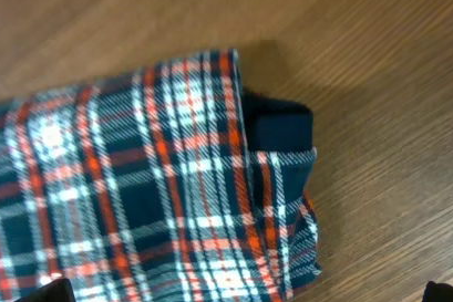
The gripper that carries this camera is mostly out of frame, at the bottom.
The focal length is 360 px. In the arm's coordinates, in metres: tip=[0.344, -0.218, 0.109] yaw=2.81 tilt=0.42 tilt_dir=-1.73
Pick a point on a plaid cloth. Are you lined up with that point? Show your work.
Plaid cloth: at (96, 183)
Where the gripper would land: (270, 236)
Error right in the picture ~ -0.089 m
Error up in the picture ~ 0.025 m
Picture right, in the arm's axes = (cos(yaw), sin(yaw)) = (cos(2.81), sin(2.81)) = (-0.946, 0.326)
Picture up, in the arm's axes = (-sin(yaw), cos(yaw)) = (-0.326, -0.946)
Move = error right * picture right + error up * picture up = -0.089 * (-0.946, 0.326) + 0.025 * (-0.326, -0.946) = (0.076, -0.053) m
Goal = tip + move = (0.344, -0.218) + (0.076, -0.053) = (0.420, -0.271) m
Distance to move = sqrt(0.076**2 + (-0.053)**2) = 0.093 m
Lined up (within 0.02 m)? 0.093 >= 0.02, so no
